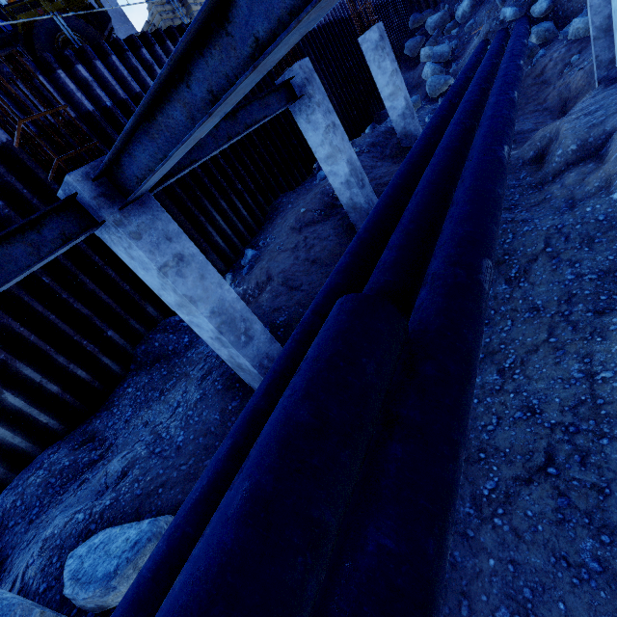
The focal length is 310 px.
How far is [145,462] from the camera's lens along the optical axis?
5000 millimetres

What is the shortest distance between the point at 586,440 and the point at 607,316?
1809 mm

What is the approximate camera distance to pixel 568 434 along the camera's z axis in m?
3.21

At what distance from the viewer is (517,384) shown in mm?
4062

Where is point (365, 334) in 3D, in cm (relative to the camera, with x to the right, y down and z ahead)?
(42, 19, 225)

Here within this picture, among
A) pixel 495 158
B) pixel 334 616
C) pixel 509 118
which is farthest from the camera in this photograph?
pixel 509 118

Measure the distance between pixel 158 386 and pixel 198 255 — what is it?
3928 millimetres

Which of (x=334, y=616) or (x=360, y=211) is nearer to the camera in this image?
(x=334, y=616)

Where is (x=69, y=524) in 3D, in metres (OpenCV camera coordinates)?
(-3.44, 3.12, 4.45)

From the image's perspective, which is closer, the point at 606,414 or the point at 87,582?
the point at 606,414

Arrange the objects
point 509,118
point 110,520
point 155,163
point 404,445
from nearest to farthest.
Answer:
point 404,445
point 155,163
point 110,520
point 509,118

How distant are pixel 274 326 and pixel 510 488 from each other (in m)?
4.52

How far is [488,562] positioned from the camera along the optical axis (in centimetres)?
273

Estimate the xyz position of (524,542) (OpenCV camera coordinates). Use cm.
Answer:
(192, 208, 274)

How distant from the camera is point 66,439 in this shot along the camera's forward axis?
20.5 feet

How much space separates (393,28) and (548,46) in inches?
529

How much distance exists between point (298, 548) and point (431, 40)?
28320 millimetres

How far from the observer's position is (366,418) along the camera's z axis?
1972 mm

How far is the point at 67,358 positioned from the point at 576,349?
8908 millimetres

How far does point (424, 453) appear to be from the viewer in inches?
80.0

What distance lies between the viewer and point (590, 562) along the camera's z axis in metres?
2.49

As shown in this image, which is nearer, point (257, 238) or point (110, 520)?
point (110, 520)

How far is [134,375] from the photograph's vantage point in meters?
7.12
